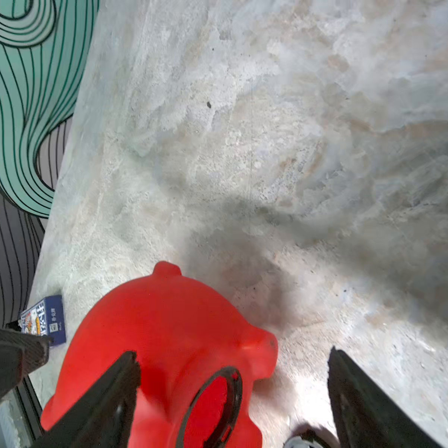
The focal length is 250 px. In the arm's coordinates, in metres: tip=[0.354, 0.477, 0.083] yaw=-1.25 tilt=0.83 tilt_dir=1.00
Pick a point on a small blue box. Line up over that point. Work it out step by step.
Small blue box: pixel (44, 320)
Where the gripper would land: (295, 326)
Error right in the picture ≈ -0.323 m
Error up in the picture ≈ -0.034 m, ignoring height (the point only appears above the landing spot because of the viewpoint)
Picture right, in the arm's axes = (cos(yaw), sin(yaw)) = (cos(-1.25), sin(-1.25)) = (0.315, -0.949)
Picture up, in the arm's axes = (-sin(yaw), cos(yaw)) = (0.949, 0.315)
Move = error right × picture right + error up × picture up = -0.323 × (0.315, -0.949) + (-0.034) × (0.949, 0.315) = (-0.134, 0.296) m
New position = tip + move = (0.354, 0.477) + (-0.134, 0.296) = (0.220, 0.773) m
Length of the move = √((-0.134)² + 0.296²) = 0.325 m
Lined up already (within 0.02 m)? 0.325 ≥ 0.02, so no
